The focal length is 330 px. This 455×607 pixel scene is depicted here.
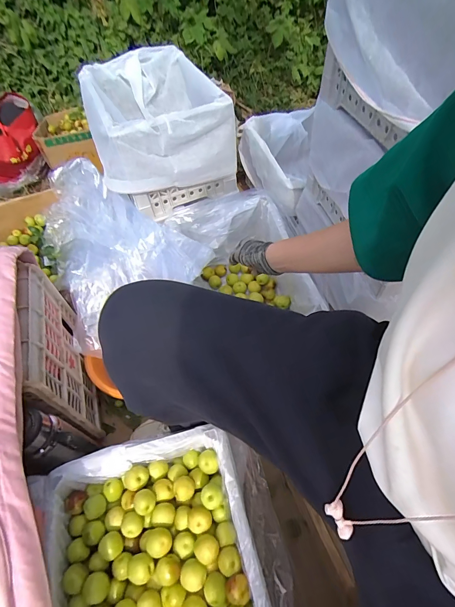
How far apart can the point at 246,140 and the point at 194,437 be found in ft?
3.446

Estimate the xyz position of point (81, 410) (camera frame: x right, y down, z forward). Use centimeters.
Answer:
(-30.8, 22.5, 69.7)

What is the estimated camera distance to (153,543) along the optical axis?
469mm

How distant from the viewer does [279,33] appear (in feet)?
5.840

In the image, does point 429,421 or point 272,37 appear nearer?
point 429,421

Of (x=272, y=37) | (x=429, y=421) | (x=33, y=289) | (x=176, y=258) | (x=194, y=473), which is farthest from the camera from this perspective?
(x=272, y=37)

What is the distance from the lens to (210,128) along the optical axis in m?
0.773

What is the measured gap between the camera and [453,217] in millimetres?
198

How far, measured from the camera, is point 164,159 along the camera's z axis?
2.515 feet

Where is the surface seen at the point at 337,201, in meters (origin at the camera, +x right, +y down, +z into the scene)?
(0.247, -0.229, 0.737)

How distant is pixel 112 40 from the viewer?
5.166 ft

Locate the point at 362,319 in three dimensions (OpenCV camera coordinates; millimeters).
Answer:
(173, 21, 421)

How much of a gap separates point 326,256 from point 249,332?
0.654 feet

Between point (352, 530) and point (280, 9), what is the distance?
2.379 meters

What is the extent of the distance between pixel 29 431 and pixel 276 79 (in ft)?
6.635

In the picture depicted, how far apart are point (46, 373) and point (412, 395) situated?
574 millimetres

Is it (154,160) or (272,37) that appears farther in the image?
(272,37)

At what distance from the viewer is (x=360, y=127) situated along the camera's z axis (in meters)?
0.618

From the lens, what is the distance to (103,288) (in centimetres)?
79.9

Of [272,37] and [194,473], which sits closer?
[194,473]

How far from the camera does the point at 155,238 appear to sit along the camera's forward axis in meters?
0.799

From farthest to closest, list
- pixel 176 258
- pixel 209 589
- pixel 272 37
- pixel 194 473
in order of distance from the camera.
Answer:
pixel 272 37
pixel 176 258
pixel 194 473
pixel 209 589

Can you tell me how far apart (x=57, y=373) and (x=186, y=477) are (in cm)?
31.5
